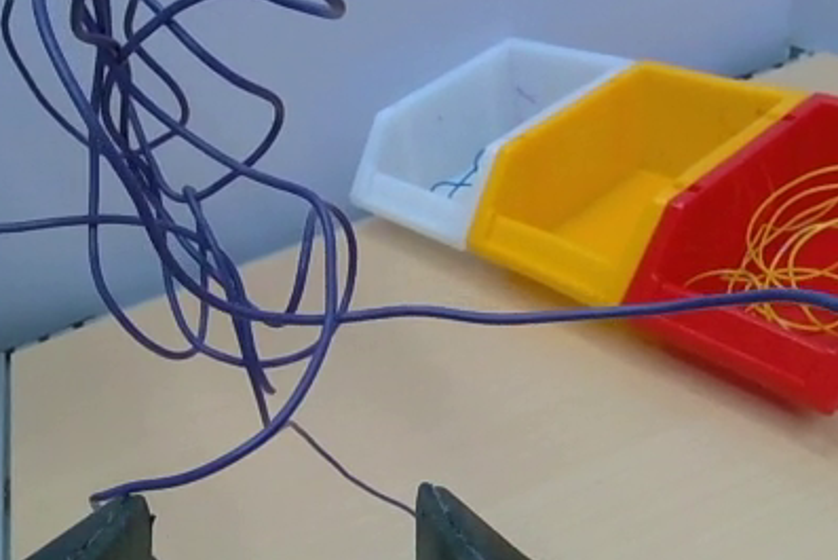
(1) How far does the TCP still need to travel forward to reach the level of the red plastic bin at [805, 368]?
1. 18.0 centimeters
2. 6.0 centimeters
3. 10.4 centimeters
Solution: 1.
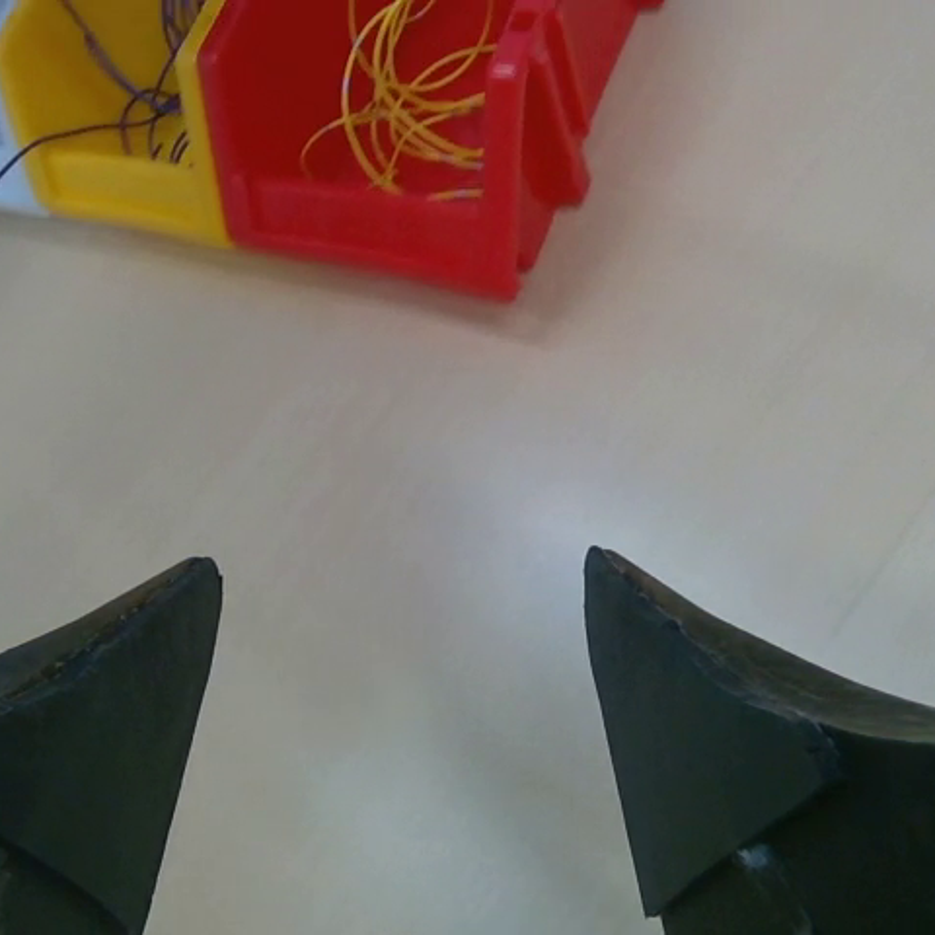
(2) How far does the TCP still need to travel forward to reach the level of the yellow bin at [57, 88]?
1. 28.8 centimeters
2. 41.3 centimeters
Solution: 1.
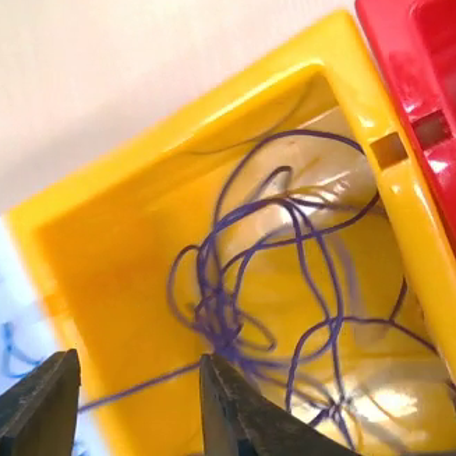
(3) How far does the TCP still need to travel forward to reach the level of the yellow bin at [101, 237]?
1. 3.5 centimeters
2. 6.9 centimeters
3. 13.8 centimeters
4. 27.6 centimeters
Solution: 2.
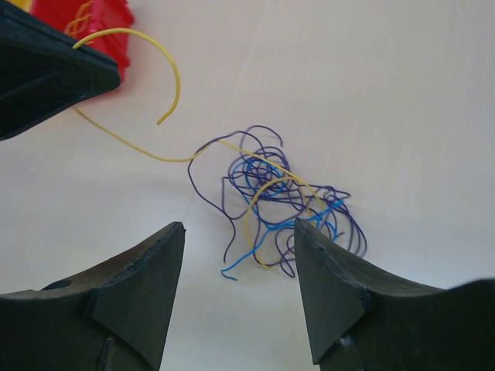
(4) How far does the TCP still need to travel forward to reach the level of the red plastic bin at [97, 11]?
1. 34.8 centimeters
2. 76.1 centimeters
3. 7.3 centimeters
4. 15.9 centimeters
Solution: 1.
